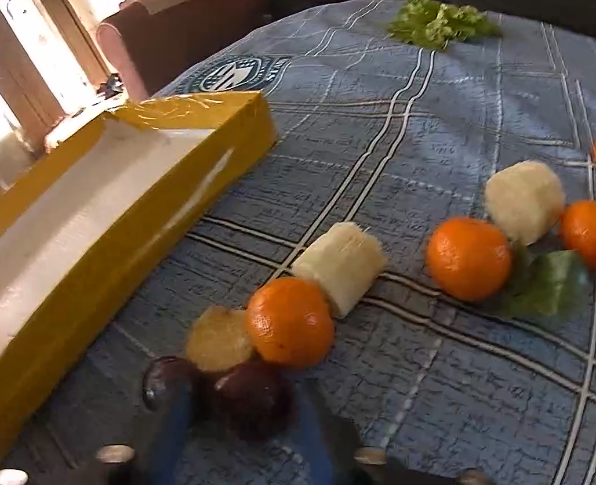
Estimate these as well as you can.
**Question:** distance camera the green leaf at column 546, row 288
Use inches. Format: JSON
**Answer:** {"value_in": 4.7}

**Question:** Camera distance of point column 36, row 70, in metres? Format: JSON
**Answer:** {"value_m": 2.168}

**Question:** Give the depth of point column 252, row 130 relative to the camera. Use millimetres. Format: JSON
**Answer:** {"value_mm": 227}

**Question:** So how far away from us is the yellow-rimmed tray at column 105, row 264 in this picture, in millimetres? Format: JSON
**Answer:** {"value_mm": 155}

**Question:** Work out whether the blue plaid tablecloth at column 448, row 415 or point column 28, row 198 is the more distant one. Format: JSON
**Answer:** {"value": "point column 28, row 198"}

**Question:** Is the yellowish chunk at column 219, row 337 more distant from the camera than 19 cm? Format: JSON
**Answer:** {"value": false}

